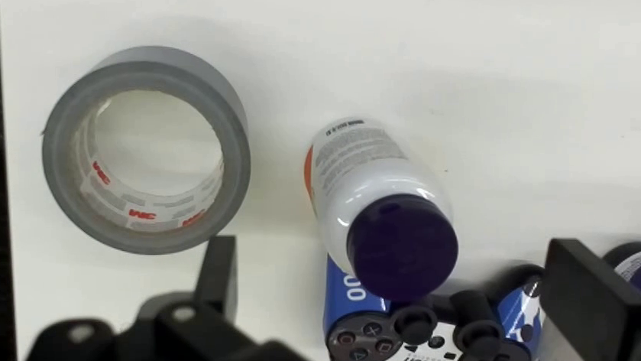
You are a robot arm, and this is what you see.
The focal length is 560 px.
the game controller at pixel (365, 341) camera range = 335 millimeters.
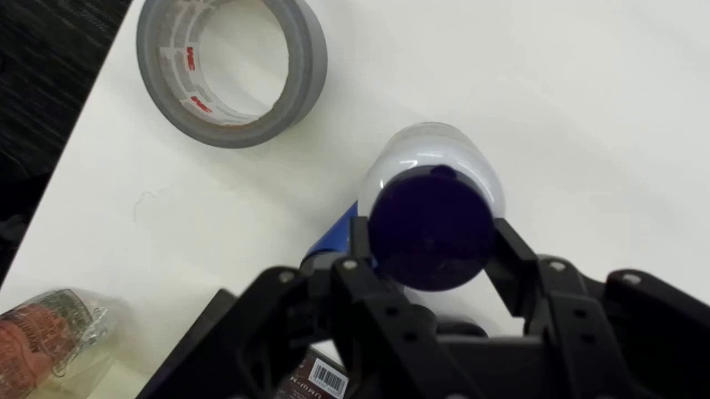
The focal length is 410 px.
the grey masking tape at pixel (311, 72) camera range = 224 millimeters.
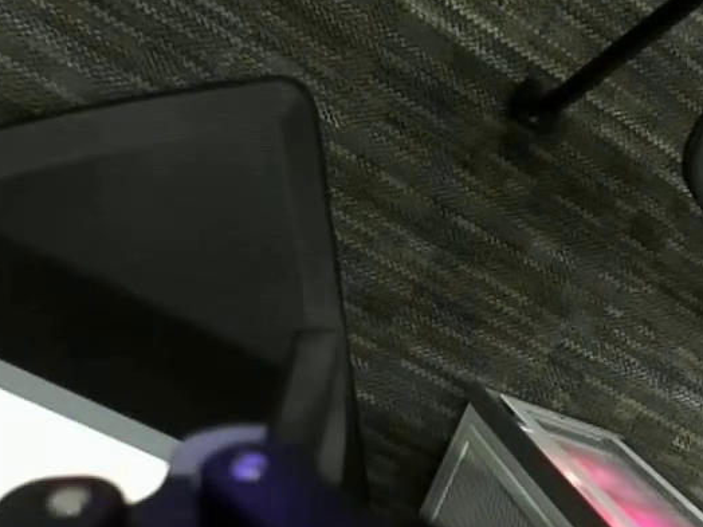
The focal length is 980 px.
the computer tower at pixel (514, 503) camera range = 1083 millimeters.
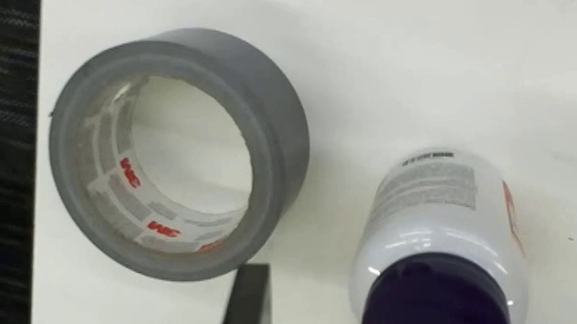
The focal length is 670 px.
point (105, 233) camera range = 294 millimeters.
